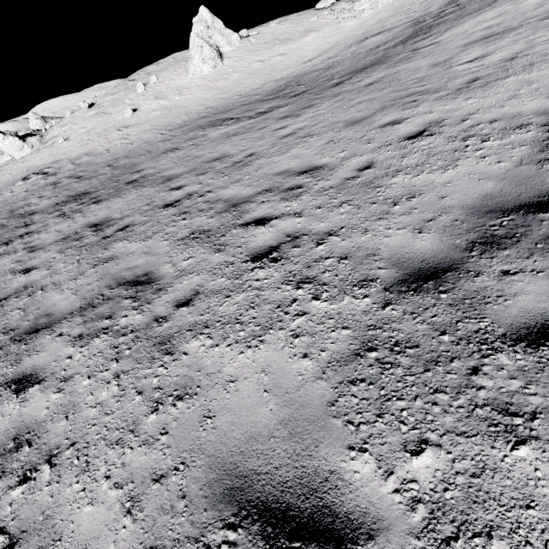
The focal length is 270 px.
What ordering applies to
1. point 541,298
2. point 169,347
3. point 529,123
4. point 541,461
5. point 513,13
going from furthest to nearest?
1. point 513,13
2. point 529,123
3. point 169,347
4. point 541,298
5. point 541,461

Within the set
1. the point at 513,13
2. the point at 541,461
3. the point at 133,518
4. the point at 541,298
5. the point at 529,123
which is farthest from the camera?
the point at 513,13

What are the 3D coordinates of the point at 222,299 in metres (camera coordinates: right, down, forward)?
(-0.71, 0.34, 3.74)

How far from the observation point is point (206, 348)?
319 centimetres

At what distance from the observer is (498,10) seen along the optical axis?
992 centimetres

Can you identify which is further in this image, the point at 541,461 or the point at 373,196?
the point at 373,196

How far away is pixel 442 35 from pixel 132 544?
16.4m

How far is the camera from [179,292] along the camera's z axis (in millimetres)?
4148

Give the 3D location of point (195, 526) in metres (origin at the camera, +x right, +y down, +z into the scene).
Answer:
(-0.58, 1.83, 1.99)

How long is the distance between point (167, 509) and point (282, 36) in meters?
29.5

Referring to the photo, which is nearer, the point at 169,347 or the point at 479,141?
the point at 169,347

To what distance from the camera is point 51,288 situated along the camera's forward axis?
5477mm

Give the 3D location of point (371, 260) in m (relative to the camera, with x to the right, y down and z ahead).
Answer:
(1.22, -0.18, 3.45)

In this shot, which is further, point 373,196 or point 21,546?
point 373,196

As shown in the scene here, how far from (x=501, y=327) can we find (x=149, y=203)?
7.93 m

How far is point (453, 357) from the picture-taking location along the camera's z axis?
2.26m

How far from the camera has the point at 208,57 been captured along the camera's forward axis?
20.5 m

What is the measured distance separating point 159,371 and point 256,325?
1220 mm

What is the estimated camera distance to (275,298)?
3.46m

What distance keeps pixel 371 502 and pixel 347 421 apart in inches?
19.7

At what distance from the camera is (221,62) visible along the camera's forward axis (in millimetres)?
21266

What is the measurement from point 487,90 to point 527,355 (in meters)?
6.50

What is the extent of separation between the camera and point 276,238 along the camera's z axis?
14.6 ft
